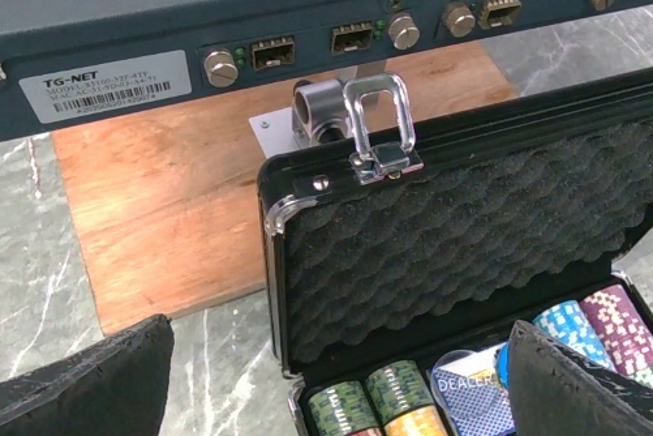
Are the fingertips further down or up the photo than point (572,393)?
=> Up.
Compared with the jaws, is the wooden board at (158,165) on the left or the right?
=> Left.
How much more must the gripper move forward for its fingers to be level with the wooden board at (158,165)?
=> 300 mm.
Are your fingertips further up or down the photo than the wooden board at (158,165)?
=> Down.
